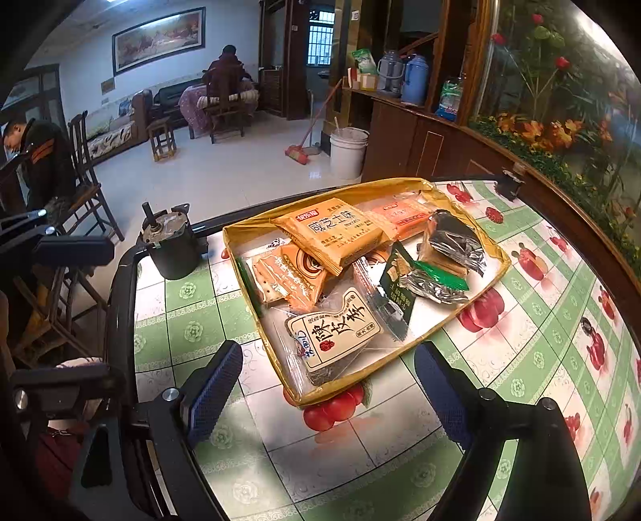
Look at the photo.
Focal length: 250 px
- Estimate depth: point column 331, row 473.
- 0.138 meters
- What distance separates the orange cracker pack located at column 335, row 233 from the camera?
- 0.213 meters
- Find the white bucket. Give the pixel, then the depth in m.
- column 347, row 152, 1.717 meters
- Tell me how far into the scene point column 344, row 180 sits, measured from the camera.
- 1.883 meters
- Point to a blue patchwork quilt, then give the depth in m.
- not in this picture
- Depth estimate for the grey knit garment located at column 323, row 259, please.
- grey knit garment not found
